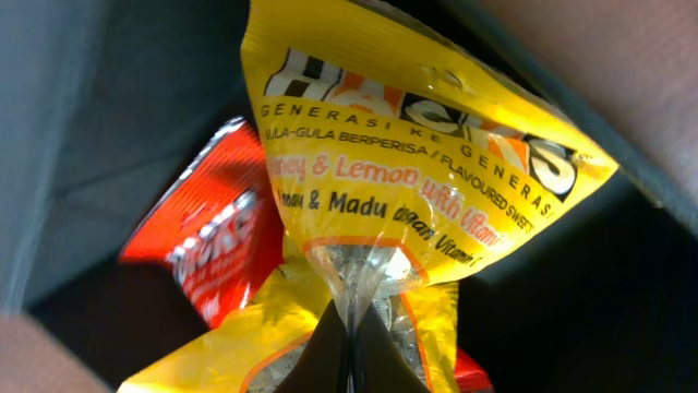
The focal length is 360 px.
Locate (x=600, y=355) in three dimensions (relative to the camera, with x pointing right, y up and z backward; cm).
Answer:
(11.2, -7.0, -15.3)

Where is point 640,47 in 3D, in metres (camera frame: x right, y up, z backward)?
(0.097, 0.048, -0.115)

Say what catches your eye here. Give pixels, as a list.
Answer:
- yellow packet [414,154]

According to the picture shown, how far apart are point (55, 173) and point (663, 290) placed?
22.8 cm

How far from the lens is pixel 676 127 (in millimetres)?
119

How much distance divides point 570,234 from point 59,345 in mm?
216

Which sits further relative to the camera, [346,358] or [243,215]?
[243,215]

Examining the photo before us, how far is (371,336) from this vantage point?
2.83 inches

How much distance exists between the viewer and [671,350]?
14.1 cm

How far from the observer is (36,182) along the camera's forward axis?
12.2 centimetres

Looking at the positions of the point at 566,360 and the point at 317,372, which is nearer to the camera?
the point at 317,372

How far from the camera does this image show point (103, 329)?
0.160 meters

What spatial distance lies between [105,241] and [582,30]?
8.37 inches

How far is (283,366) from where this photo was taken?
0.092 meters

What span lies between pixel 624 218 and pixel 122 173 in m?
0.195

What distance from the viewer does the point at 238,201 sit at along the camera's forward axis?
0.515 ft

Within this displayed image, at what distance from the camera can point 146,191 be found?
158mm
